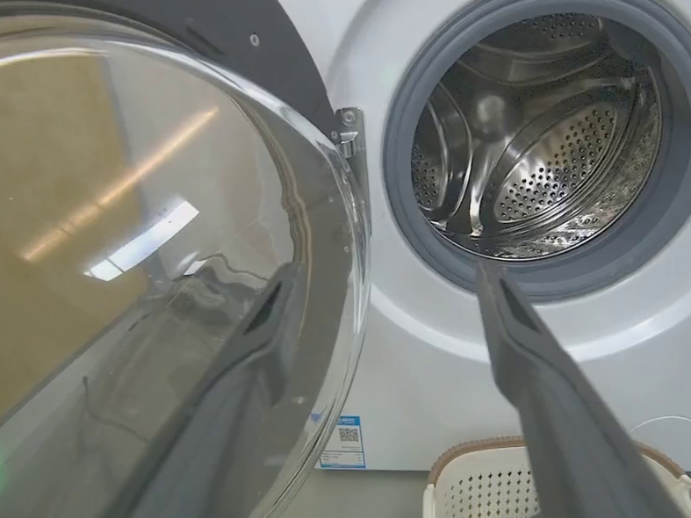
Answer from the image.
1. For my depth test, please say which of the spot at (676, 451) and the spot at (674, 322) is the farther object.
The spot at (676, 451).
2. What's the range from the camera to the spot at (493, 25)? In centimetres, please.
~36.8 centimetres.
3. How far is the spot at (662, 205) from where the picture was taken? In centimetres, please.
~42.1 centimetres.
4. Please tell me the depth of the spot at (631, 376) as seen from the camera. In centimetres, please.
~48.9 centimetres.
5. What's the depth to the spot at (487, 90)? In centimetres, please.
~73.2 centimetres.
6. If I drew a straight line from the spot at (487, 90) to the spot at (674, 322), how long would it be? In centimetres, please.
~48.6 centimetres.
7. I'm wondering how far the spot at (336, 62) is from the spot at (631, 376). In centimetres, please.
~49.6 centimetres.
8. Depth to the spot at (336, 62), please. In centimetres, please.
~40.3 centimetres.
